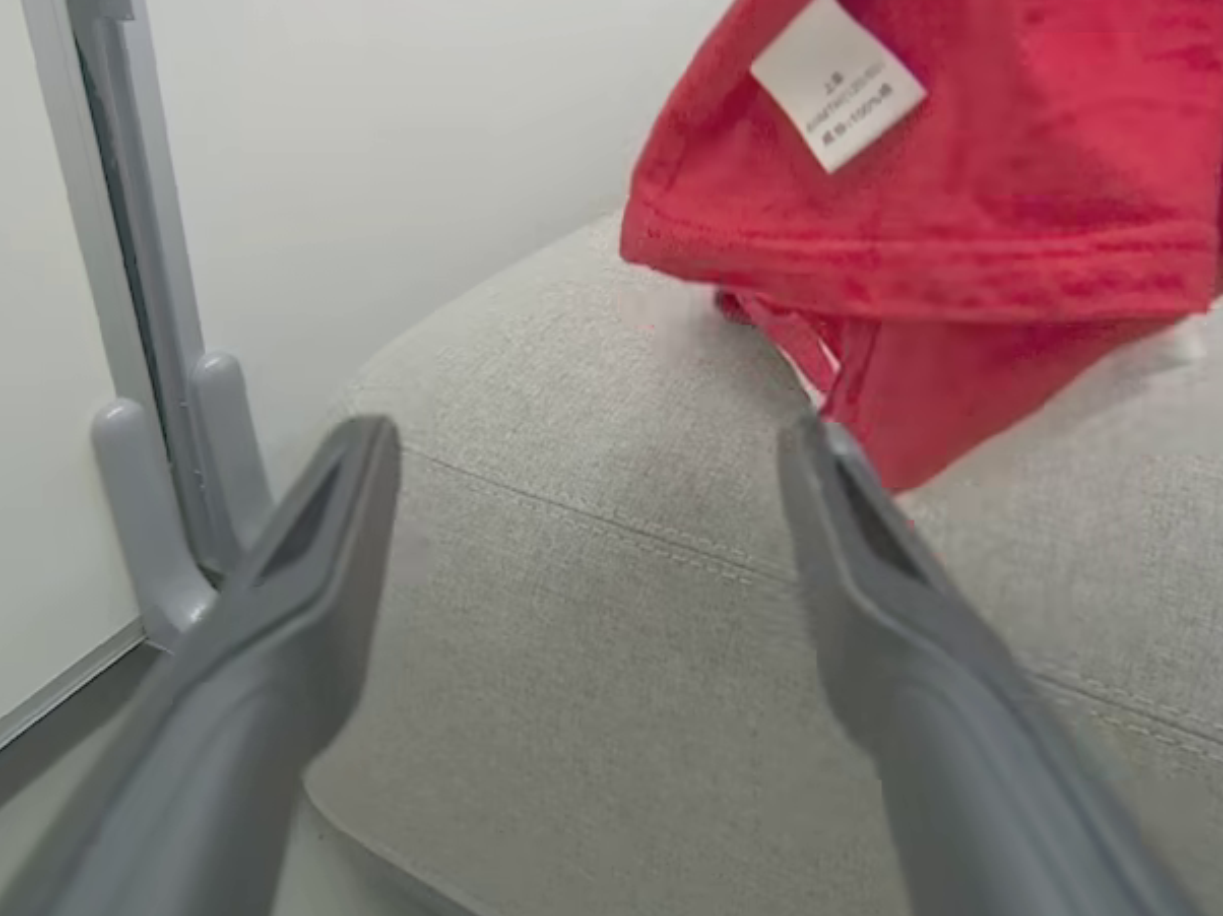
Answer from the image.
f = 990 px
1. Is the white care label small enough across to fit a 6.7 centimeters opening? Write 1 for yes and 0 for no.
1
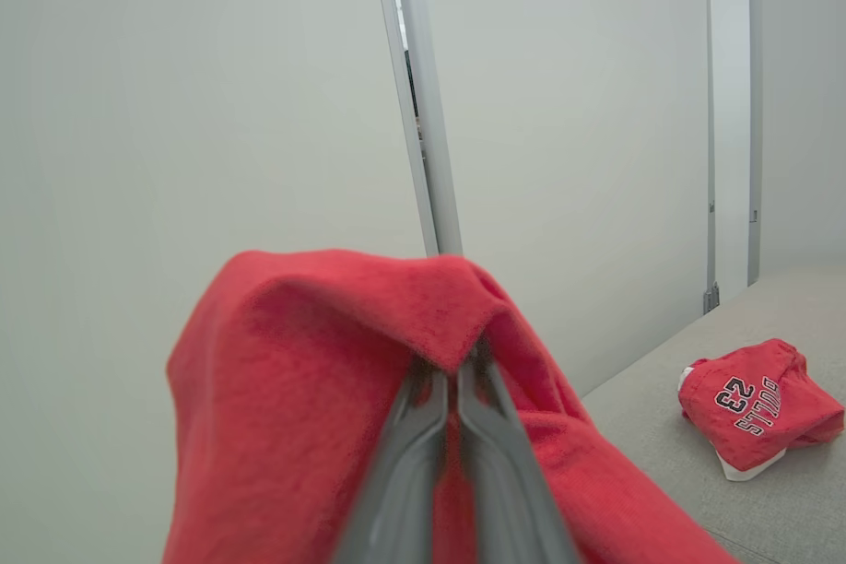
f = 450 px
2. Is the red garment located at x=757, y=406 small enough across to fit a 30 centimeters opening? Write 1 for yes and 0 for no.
1
